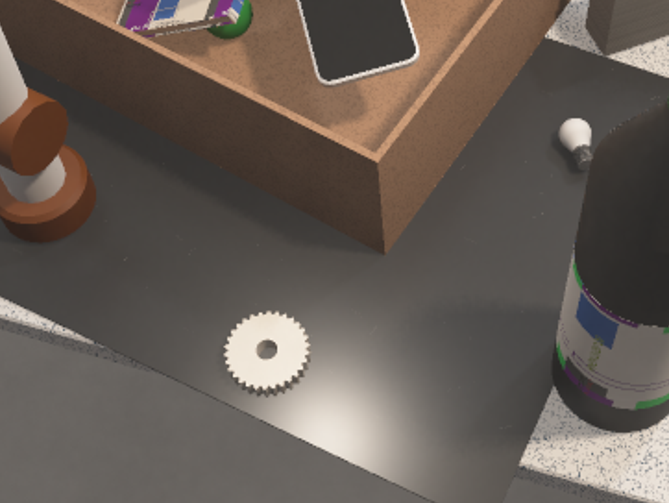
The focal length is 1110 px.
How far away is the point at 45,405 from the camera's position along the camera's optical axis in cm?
152.1

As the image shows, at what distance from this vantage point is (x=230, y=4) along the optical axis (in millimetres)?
868

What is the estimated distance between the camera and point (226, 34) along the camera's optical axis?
0.91 meters

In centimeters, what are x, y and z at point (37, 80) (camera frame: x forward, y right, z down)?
(93.3, -24.9, -14.4)

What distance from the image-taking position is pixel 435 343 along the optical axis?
2.568 feet

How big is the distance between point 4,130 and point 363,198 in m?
0.24

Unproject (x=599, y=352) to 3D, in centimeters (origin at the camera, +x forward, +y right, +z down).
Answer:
(65.7, 15.6, 5.9)

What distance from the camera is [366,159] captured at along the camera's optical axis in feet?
2.38

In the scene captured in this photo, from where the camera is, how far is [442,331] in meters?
0.79

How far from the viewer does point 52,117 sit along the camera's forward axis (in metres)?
0.77

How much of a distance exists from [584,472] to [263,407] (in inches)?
8.58

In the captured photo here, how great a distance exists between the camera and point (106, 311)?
2.677 ft
